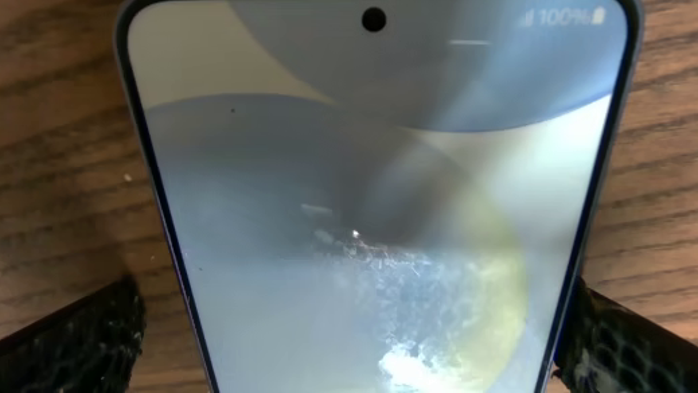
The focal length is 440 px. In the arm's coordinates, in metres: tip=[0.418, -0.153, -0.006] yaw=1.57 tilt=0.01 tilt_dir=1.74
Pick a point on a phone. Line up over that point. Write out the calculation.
Phone: at (375, 115)
Going straight down, the gripper lands at: (350, 306)
Error right in the picture ≈ 0.004 m
Error up in the picture ≈ 0.047 m
Picture right, in the arm's axes = (cos(yaw), sin(yaw)) = (cos(1.57), sin(1.57)) = (0.001, 1.000)
Picture up, in the arm's axes = (-sin(yaw), cos(yaw)) = (-1.000, 0.001)
Move = error right × picture right + error up × picture up = 0.004 × (0.001, 1.000) + 0.047 × (-1.000, 0.001) = (-0.047, 0.004) m
Target = tip + move = (0.418, -0.153) + (-0.047, 0.004) = (0.371, -0.149) m
Distance to move = √((-0.047)² + 0.004²) = 0.047 m
Already lined up (within 0.02 m)? 0.047 ≥ 0.02, so no
